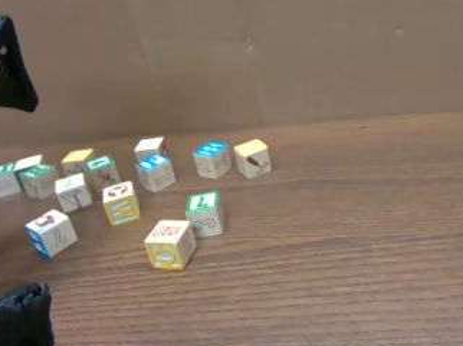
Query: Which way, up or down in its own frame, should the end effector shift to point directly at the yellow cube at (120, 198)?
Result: Down
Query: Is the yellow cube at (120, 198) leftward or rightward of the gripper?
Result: Left
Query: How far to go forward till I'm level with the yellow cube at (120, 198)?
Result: 33.0cm
